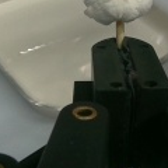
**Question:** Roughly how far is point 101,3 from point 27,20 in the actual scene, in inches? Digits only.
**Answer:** 6.2

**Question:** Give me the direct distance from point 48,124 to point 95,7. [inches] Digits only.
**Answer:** 3.9

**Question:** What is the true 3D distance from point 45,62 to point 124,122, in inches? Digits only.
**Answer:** 6.2

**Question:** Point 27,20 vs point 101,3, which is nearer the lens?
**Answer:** point 101,3

